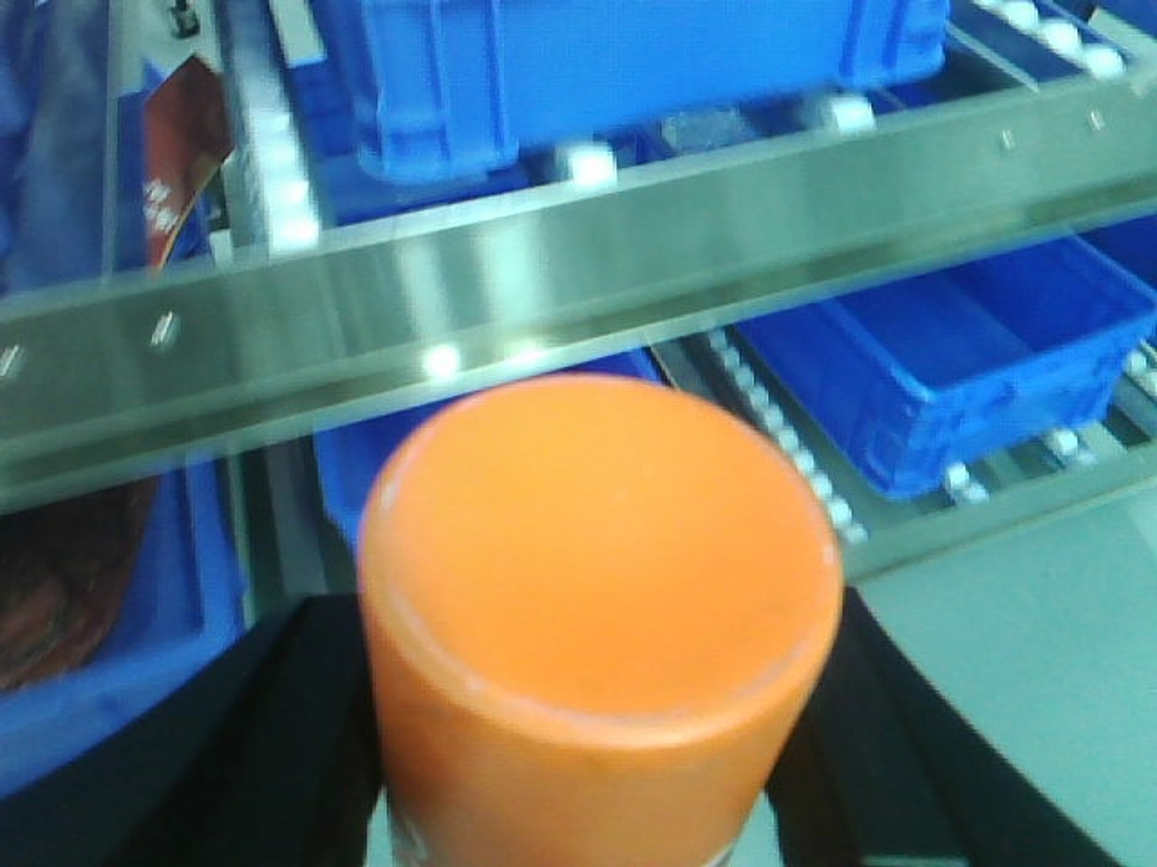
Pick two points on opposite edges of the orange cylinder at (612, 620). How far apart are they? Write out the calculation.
True size ≈ 4.4 cm
Edges: (364, 620), (839, 620)
Size in pixels = 839 − 364 = 475 px
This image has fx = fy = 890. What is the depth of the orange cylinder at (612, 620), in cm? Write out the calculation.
Distance from the camera = focal length × true size ÷ size in pixels = 890 × 4.4 ÷ 475 = 8.2 cm
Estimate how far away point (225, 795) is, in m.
0.079
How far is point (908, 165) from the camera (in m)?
0.487
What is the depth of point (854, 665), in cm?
9.3
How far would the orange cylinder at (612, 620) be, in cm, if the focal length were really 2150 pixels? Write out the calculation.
Distance from the camera = focal length × true size ÷ size in pixels = 2150 × 4.4 ÷ 475 = 19.9 cm
